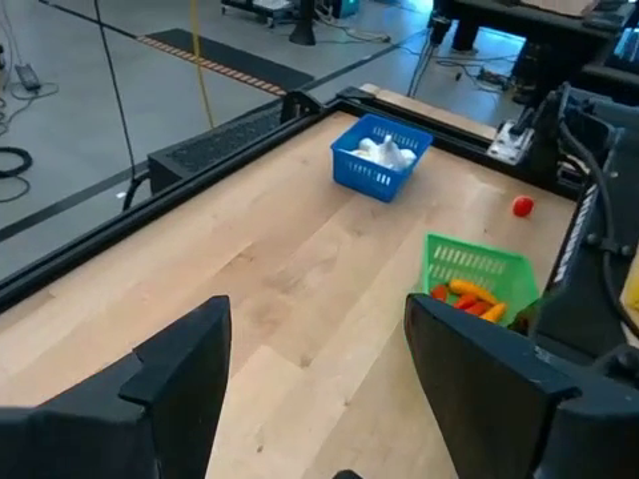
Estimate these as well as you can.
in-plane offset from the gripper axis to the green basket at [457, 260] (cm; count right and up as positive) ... [19.3, -12.8]
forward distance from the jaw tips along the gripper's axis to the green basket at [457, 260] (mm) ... 356
